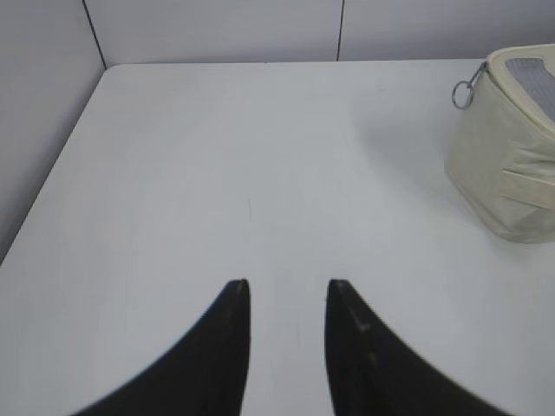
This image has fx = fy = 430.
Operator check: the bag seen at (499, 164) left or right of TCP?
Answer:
right
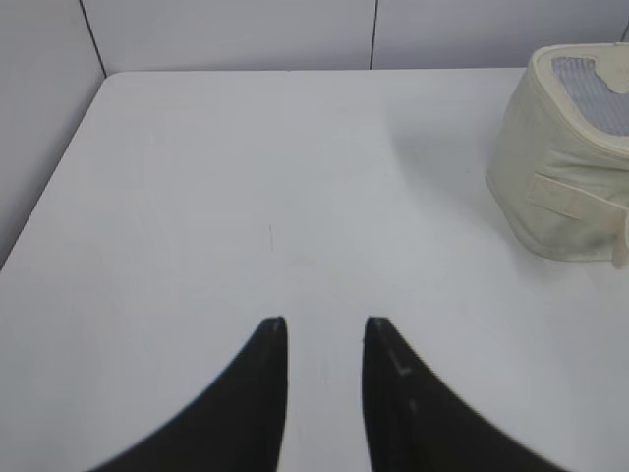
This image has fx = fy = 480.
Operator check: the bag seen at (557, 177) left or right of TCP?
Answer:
right
